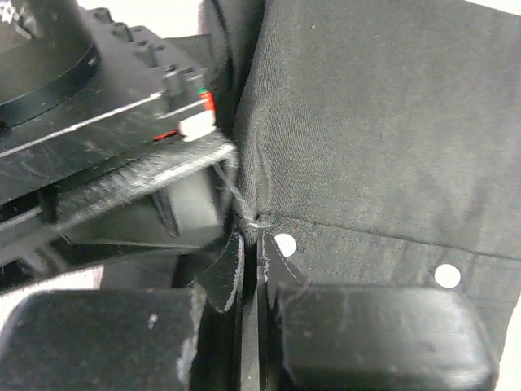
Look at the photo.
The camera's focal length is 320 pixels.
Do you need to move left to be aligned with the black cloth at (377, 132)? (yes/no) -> no
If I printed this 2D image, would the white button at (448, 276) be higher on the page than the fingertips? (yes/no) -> no
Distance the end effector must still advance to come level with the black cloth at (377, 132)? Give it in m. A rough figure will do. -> 0.07
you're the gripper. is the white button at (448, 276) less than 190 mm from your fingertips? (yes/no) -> yes
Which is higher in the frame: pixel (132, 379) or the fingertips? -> the fingertips
